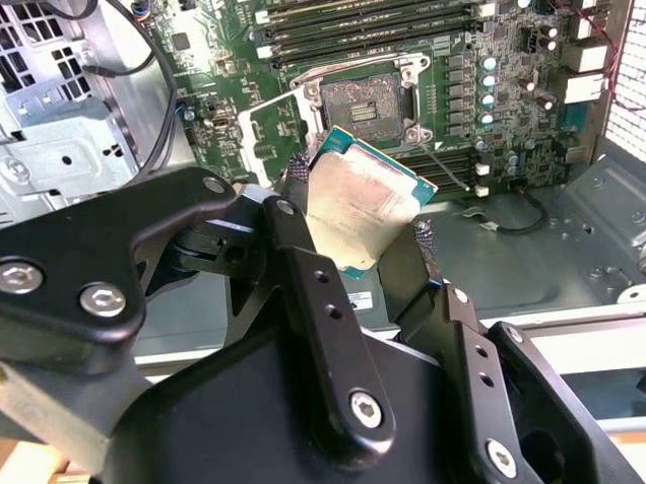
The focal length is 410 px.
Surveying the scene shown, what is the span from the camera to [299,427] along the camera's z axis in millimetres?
62

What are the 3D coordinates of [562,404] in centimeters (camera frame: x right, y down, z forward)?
(5.4, 3.7, 9.0)

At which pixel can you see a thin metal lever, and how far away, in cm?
[443, 164], 32.8 cm

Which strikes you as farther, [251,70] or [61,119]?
[251,70]

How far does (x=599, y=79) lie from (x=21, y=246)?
32.4cm

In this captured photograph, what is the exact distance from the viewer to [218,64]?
0.292 m

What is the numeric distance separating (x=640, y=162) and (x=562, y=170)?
8.6cm

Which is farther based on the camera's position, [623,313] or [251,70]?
[251,70]

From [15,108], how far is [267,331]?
0.256 metres

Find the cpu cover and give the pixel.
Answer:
(272, 127)

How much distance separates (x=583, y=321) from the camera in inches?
8.91

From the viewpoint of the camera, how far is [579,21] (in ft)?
0.848

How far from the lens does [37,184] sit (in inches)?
10.22

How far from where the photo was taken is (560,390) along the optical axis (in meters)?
0.095

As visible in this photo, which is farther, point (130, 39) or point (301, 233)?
point (130, 39)

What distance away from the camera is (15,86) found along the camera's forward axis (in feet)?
0.787

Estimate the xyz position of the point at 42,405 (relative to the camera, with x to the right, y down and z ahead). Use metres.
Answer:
(-0.041, 0.024, 0.058)

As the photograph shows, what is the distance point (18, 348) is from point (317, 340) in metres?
0.044

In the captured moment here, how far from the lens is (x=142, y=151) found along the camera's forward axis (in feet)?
1.144
